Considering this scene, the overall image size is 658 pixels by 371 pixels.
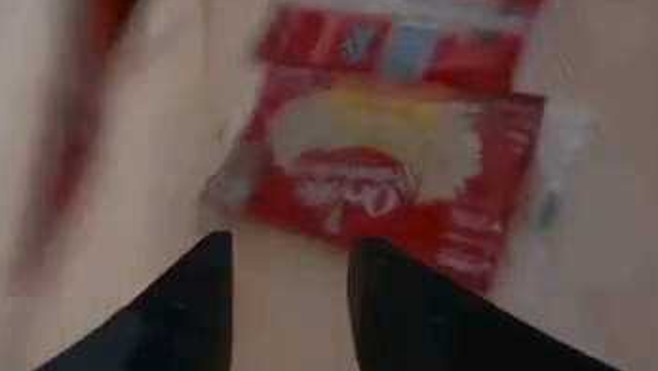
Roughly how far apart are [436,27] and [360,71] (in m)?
0.048

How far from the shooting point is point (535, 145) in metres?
0.302

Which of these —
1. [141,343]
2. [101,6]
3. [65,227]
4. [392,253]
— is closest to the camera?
[141,343]

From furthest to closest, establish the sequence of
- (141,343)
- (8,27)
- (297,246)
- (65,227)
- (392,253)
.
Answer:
(8,27) → (65,227) → (297,246) → (392,253) → (141,343)

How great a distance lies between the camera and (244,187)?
0.329 m

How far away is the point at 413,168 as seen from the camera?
0.309 m

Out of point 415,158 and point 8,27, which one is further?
point 8,27

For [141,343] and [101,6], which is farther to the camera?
[101,6]

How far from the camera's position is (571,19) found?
343 millimetres

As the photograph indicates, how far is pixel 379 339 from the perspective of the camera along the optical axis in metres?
0.091

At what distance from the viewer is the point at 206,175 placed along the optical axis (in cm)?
35.9

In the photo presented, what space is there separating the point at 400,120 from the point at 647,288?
130 mm

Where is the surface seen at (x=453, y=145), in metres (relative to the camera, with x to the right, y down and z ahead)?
(0.059, -0.020, 0.310)

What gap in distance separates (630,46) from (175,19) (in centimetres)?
28.7

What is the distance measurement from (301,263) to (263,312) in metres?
0.031

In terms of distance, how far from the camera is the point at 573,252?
28.5 centimetres

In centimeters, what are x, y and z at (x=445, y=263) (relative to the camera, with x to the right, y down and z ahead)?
(5.0, 3.4, 28.4)

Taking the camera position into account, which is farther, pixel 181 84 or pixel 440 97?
pixel 181 84

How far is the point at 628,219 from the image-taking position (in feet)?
0.937

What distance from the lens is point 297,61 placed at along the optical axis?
14.38 inches

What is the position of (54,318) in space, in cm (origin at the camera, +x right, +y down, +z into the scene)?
(-15.8, 7.7, 33.8)

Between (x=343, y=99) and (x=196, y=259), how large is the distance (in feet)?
0.841
